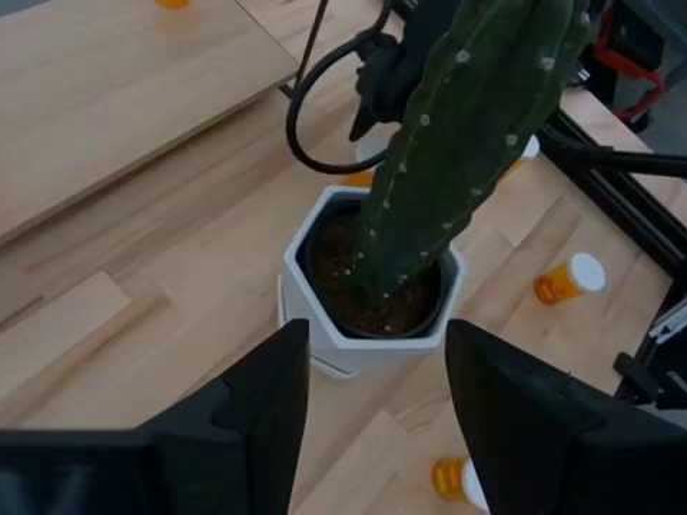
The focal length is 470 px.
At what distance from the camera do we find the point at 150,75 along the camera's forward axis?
0.46 meters

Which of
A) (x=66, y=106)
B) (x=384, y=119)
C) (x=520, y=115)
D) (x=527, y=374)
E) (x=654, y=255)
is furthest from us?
(x=654, y=255)

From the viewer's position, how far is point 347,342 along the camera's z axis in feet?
1.03

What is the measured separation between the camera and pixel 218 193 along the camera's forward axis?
48.5 centimetres

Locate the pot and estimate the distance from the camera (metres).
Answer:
(374,308), 0.340 metres

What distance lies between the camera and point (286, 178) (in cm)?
51.7

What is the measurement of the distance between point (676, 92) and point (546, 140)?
99.71 inches

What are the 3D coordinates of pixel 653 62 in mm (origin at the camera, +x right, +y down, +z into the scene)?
(1279, -807, 1908)

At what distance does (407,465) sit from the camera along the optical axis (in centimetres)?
43.9

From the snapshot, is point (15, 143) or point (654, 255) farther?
point (654, 255)

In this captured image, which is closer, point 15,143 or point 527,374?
point 527,374

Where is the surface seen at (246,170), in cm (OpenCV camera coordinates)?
(-10.5, -9.4, 50.5)

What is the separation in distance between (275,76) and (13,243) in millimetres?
305

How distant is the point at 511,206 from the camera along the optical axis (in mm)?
606

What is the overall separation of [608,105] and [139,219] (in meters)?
2.25

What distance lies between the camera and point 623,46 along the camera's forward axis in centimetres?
189.1

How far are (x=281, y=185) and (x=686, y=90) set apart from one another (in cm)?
297.6

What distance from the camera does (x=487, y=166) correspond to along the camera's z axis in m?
0.21
